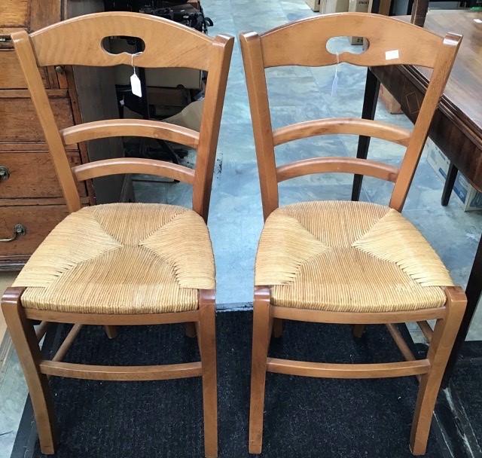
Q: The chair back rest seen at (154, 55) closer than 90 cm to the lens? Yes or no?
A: No
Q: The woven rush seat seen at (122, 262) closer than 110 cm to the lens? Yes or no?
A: No
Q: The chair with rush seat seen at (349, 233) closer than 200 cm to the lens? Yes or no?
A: Yes
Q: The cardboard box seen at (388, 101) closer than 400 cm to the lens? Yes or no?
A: Yes
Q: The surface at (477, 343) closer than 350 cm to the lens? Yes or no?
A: Yes
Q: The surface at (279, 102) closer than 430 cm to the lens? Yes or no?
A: Yes
